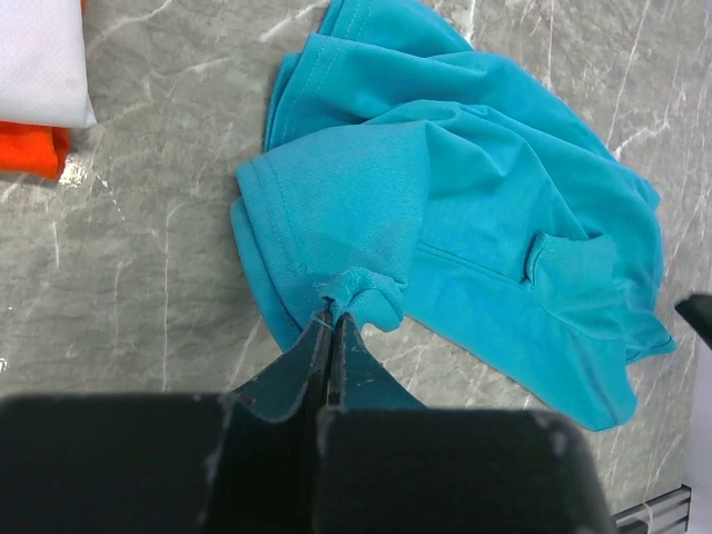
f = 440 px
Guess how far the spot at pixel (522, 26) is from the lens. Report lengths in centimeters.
37.2 centimeters.
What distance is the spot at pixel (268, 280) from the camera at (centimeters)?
19.8 centimeters.
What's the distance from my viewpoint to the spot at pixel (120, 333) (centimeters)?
21.0 centimeters.
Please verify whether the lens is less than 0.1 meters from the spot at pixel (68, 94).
No.
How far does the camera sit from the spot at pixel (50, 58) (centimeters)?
14.7 centimeters.
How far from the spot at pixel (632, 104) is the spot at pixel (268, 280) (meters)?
0.509 meters.
